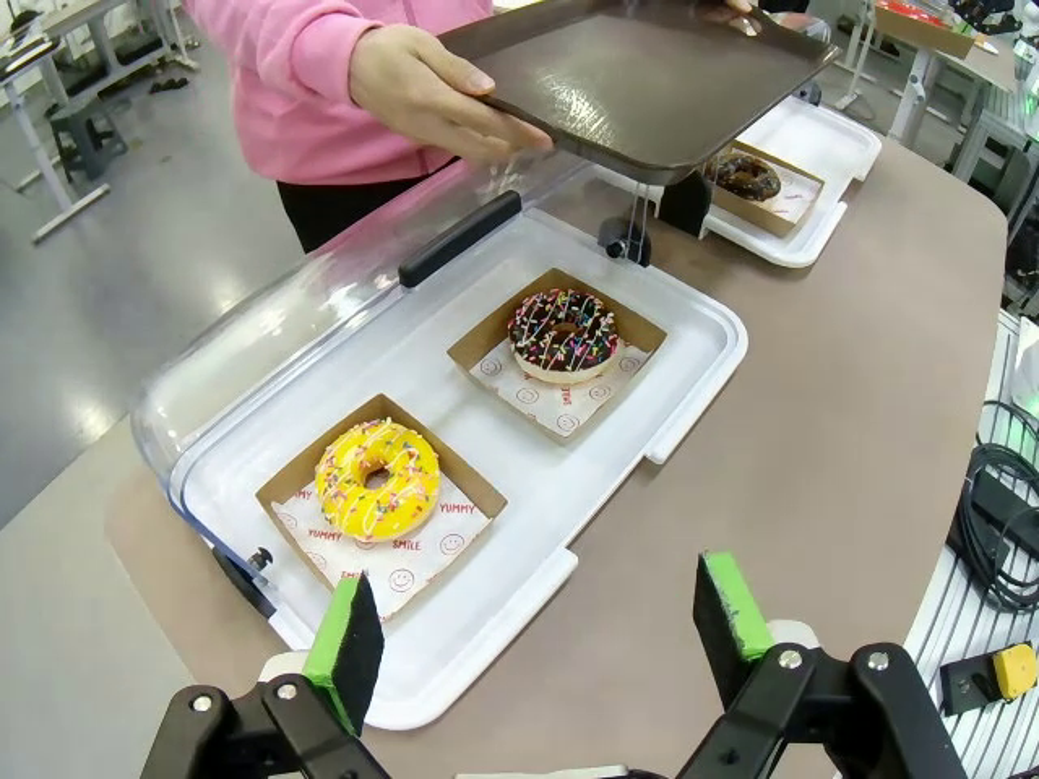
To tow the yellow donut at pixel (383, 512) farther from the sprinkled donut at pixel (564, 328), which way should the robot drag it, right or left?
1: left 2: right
1

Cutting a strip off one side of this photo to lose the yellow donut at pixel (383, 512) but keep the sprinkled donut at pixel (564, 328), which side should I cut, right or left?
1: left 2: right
1

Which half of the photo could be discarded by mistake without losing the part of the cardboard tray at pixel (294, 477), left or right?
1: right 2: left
1

